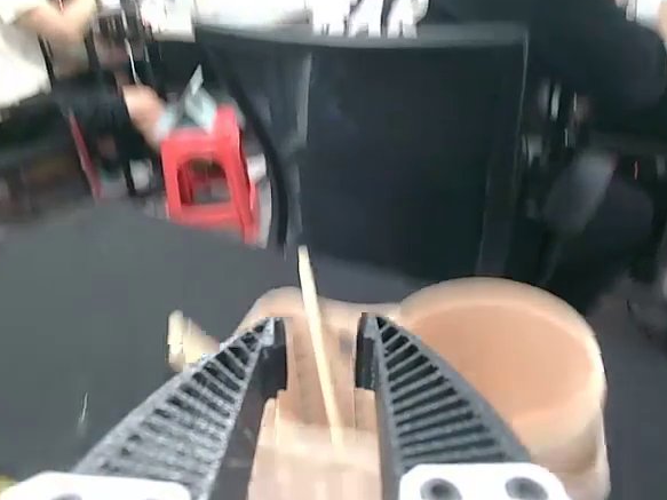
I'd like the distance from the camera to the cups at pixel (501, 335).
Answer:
9.1 inches
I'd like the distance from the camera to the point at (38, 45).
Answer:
64.4 inches
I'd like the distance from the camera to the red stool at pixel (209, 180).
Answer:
73.1 inches
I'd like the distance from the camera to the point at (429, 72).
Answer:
20.3 inches
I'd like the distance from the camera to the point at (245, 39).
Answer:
22.4 inches
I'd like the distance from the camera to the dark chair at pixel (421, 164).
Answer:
23.1 inches
